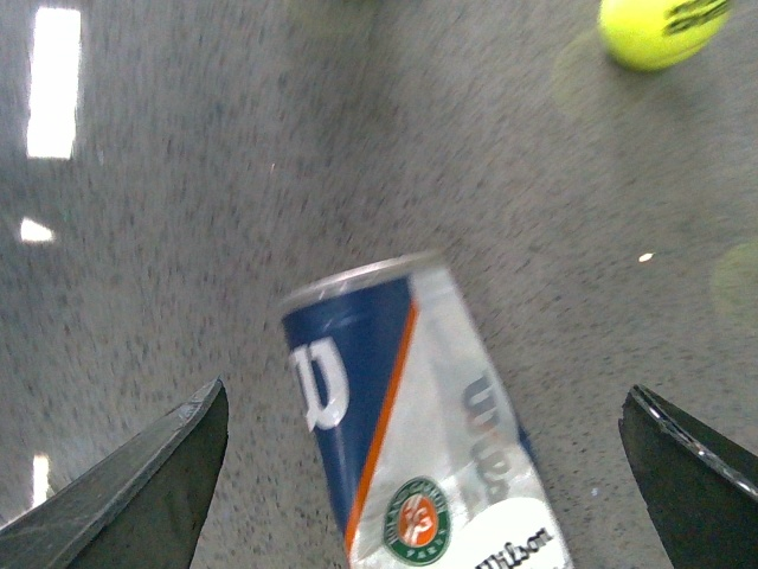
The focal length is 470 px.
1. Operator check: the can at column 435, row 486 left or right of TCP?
Right
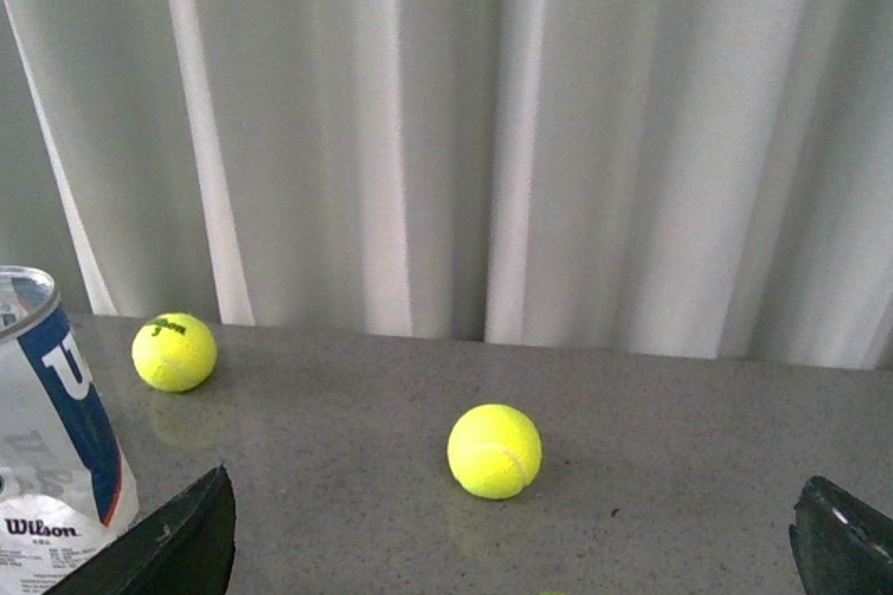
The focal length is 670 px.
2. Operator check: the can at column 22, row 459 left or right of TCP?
Left
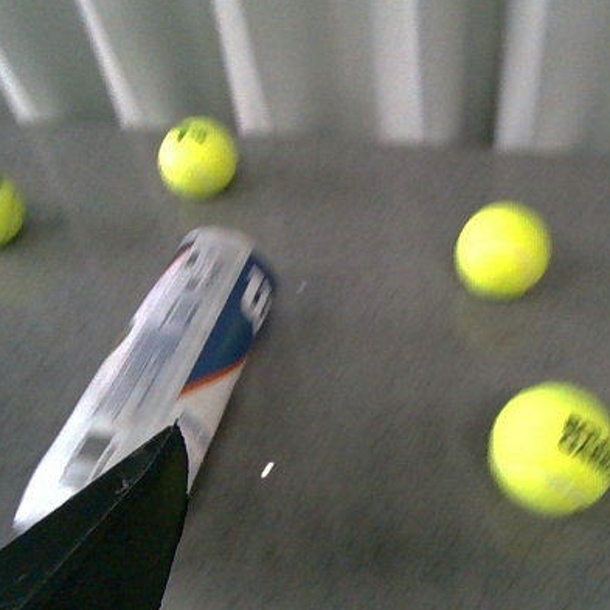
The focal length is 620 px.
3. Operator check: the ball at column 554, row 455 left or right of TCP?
Right
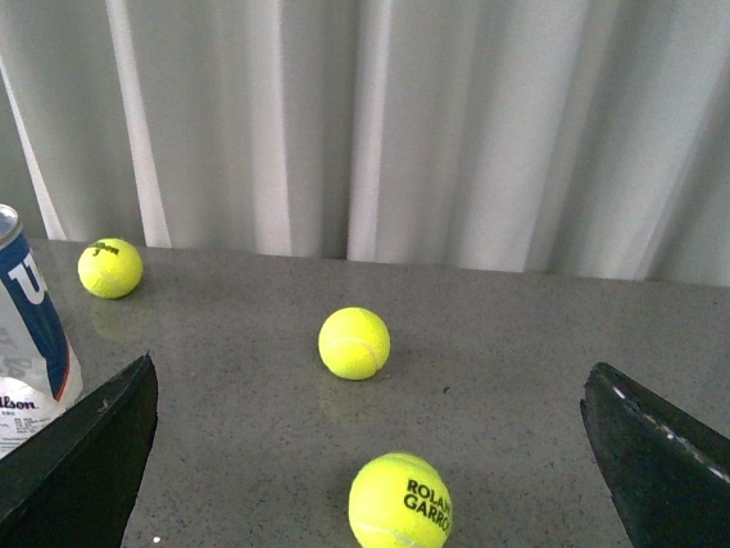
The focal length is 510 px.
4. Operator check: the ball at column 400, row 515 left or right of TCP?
Right
